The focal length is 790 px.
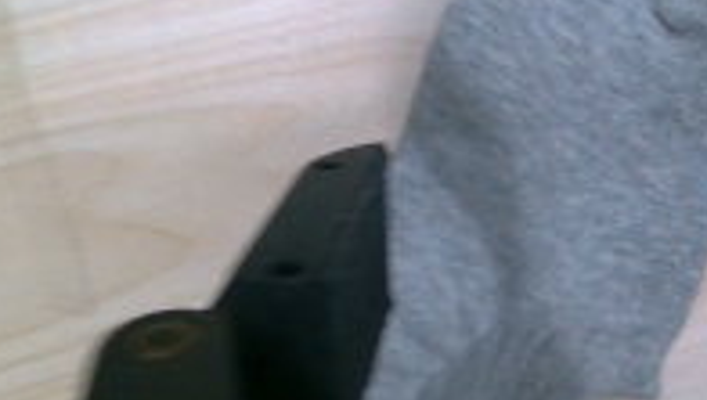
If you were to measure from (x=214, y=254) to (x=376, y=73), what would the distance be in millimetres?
53

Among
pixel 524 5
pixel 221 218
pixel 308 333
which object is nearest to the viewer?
pixel 308 333

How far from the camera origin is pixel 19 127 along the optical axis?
0.185 metres

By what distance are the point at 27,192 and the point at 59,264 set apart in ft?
0.056

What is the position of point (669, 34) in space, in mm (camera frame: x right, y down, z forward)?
(68, -36, 161)

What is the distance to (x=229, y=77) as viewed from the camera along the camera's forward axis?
180 mm

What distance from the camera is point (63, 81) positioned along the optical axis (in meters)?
0.184

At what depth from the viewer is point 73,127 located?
184mm

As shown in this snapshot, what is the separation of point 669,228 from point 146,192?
0.114 meters

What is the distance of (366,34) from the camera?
6.92 inches

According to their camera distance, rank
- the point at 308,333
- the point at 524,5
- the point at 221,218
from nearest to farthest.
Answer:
the point at 308,333, the point at 524,5, the point at 221,218

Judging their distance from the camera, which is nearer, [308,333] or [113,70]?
[308,333]

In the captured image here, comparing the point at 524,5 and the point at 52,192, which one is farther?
the point at 52,192

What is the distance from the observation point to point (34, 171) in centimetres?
18.5

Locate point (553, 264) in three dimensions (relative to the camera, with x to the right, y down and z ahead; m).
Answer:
(0.043, 0.014, 0.165)

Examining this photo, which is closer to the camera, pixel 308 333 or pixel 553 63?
pixel 308 333

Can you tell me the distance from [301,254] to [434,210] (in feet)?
0.294

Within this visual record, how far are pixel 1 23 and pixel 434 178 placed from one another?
99 millimetres

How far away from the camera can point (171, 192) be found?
7.12 inches

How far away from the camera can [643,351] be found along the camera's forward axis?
0.164 meters

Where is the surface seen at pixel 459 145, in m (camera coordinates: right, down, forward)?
(0.023, -0.011, 0.163)

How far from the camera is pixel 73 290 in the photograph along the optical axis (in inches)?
7.22

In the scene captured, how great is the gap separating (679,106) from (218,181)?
102mm
